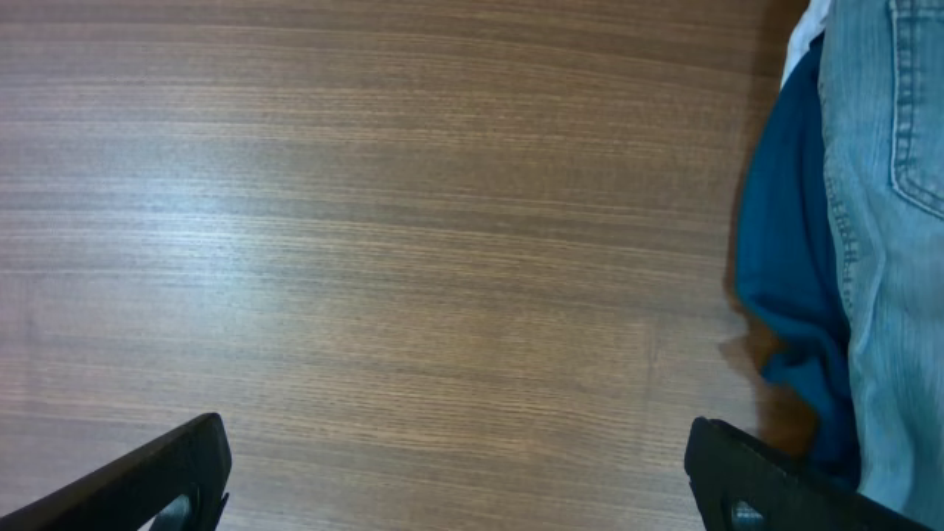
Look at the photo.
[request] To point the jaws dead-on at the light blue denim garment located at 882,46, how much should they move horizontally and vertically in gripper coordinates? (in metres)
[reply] It's 0.231 metres to the right and 0.072 metres up.
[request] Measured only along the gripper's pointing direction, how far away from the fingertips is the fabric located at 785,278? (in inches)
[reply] 7.6 inches forward.
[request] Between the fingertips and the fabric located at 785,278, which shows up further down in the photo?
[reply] The fingertips are further down in the photo.
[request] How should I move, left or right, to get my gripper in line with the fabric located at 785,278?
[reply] Right, as far as I can tell.
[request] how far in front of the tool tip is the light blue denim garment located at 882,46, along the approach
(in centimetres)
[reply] I'd say 22.2 centimetres.
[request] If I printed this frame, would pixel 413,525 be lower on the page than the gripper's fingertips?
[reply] Yes.
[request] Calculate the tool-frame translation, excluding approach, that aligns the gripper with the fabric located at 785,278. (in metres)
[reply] The in-plane displacement from the gripper axis to the fabric located at 785,278 amounts to 0.196 metres to the right and 0.059 metres down.
